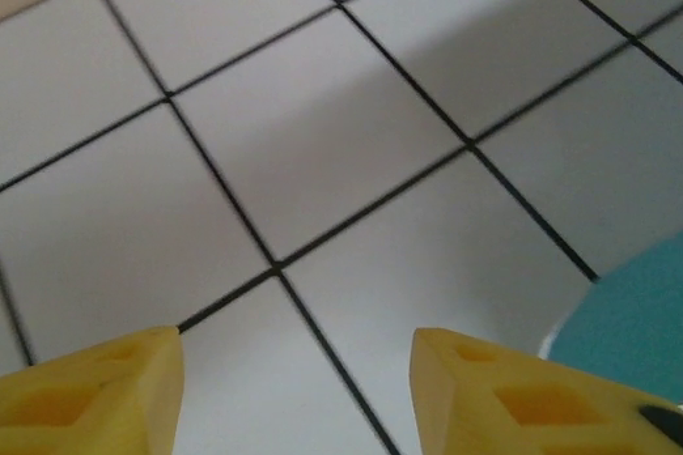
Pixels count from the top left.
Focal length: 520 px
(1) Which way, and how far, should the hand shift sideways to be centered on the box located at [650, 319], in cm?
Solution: Right: 13 centimetres
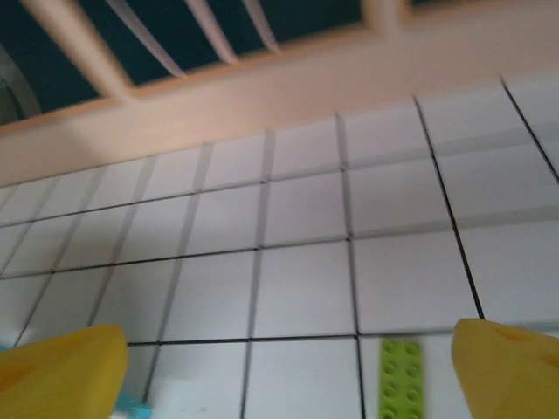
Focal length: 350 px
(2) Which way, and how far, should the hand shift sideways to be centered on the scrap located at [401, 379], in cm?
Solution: Right: 9 centimetres
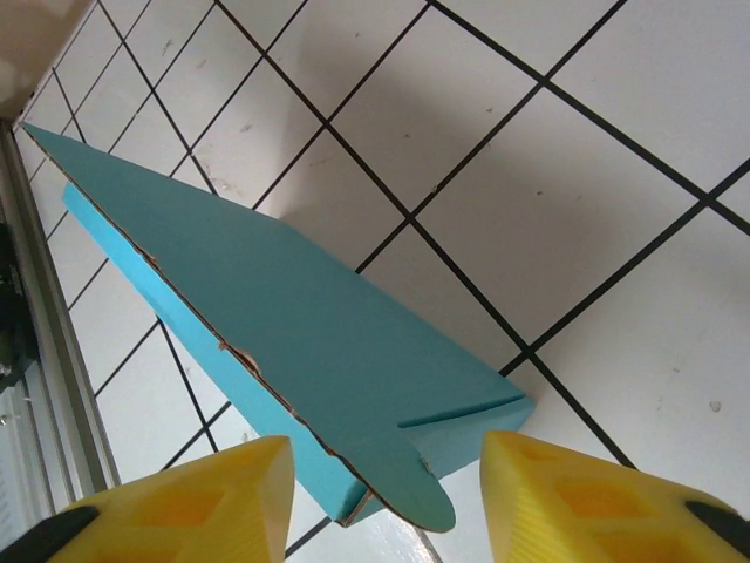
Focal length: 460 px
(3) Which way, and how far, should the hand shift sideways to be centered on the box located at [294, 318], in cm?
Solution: Left: 3 centimetres
